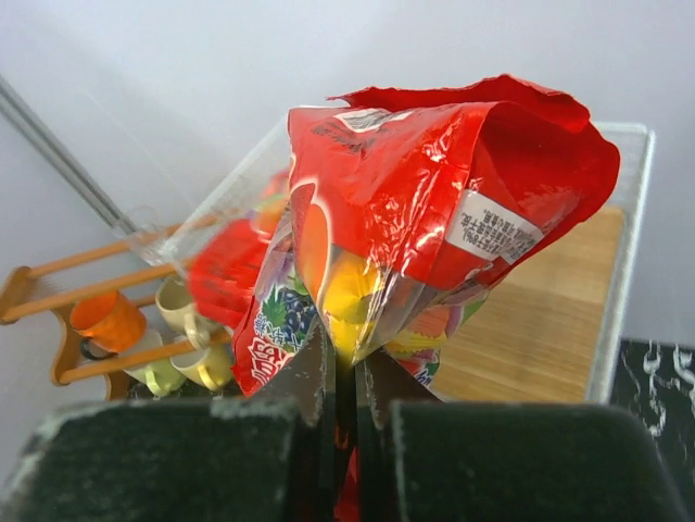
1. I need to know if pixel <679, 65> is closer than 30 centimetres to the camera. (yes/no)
no
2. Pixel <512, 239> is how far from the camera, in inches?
approx. 4.0 inches
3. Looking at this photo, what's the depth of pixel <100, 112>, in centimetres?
approx. 65.5 centimetres
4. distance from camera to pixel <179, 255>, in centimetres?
approx. 33.0 centimetres
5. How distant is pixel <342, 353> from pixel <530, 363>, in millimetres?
approx. 205 millimetres
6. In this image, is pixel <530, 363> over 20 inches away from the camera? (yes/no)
no
